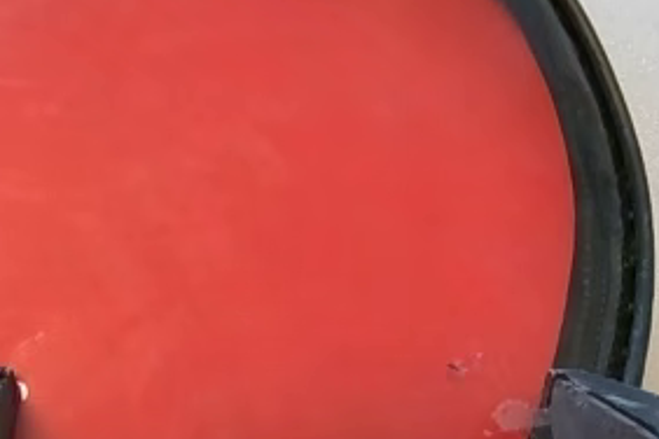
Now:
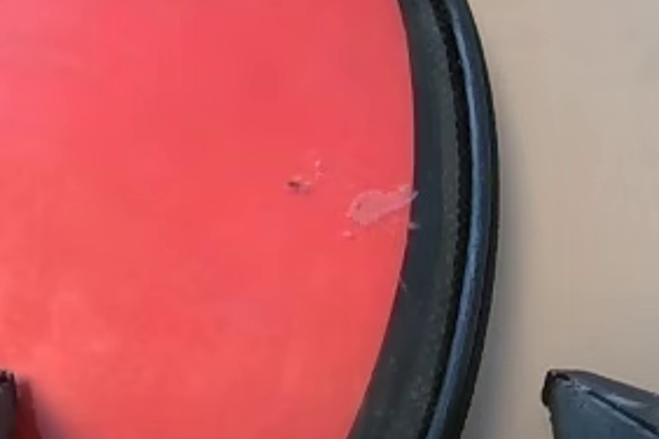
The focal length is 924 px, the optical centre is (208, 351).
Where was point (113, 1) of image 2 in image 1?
[322, 43]
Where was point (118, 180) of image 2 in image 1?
[282, 238]
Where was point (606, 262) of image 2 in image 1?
out of view
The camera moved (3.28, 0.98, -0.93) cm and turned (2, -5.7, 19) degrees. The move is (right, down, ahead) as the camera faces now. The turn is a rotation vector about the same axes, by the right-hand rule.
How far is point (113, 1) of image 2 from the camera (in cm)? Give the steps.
Same point in image 1: (322, 43)
Lens distortion: small
Without the rotation = (322, 43) rotated by (-2, 5.7, -19) degrees = (311, 39)
Disparity in x = 311 - 113 = 198 px
Pixels from centre = 311 - 208 = 103 px
Depth = (focal length × move right - pixels from centre × move ahead) / disparity = (924 × 3.28 - 103 × (-0.93)) / 198 = (3030.72 - (-95.79)) / 198 = 3126.51 / 198 = 15.8 cm
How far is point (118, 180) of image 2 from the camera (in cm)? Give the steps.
Same point in image 1: (282, 238)
Lens distortion: small
Without the rotation = (282, 238) rotated by (-2, 5.7, -19) degrees = (337, 236)
Disparity in x = 337 - 118 = 219 px
Pixels from centre = 337 - 208 = 129 px
Depth = (focal length × move right - pixels from centre × move ahead) / disparity = (924 × 3.28 - 129 × (-0.93)) / 219 = (3030.72 - (-119.97)) / 219 = 3150.69 / 219 = 14.4 cm
